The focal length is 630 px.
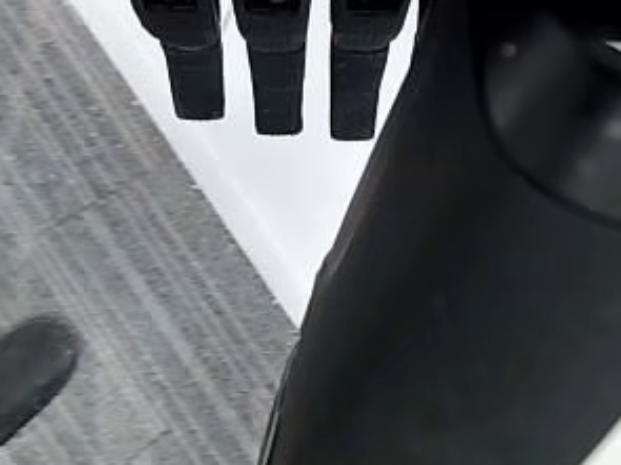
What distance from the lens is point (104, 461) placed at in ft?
1.908

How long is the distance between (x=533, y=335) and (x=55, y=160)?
0.621 meters

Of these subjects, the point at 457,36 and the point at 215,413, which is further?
the point at 215,413

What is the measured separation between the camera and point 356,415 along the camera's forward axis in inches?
2.48

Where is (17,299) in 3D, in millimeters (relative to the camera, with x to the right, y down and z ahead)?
(-265, 59, 580)

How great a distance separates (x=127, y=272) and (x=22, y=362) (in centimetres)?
11.8

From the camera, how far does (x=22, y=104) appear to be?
606mm

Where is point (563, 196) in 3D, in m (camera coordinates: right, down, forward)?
(0.018, -0.003, 0.045)

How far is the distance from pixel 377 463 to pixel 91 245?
58.3 centimetres

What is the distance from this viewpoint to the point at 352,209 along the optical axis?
62mm

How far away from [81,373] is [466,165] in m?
0.597

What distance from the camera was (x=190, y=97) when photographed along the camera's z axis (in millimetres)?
150

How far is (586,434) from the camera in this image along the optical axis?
2.46 inches

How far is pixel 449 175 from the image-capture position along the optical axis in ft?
0.159

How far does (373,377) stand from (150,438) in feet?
1.919

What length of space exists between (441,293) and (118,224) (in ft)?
1.967

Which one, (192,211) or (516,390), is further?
(192,211)

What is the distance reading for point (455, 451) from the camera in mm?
63

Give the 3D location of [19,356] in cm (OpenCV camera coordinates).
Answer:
(-25.1, 10.5, 55.8)

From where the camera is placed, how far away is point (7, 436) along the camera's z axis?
0.547 metres
